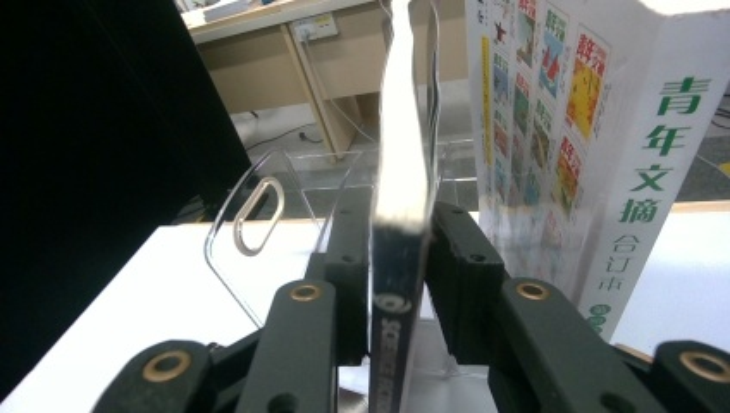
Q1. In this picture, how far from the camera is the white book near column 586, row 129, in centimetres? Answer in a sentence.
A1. From where the picture was taken, the white book near column 586, row 129 is about 11.9 centimetres away.

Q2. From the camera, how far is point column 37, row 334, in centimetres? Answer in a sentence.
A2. The range from the camera to point column 37, row 334 is 109.9 centimetres.

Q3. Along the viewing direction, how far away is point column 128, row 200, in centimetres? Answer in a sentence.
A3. Looking through the camera, point column 128, row 200 is about 139.0 centimetres away.

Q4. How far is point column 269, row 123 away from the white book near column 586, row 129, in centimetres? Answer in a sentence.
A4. The vector from point column 269, row 123 to the white book near column 586, row 129 has a length of 243.2 centimetres.

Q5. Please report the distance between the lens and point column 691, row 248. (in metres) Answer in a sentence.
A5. Point column 691, row 248 has a depth from the camera of 0.321 metres.

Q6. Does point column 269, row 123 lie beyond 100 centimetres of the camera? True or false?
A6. True

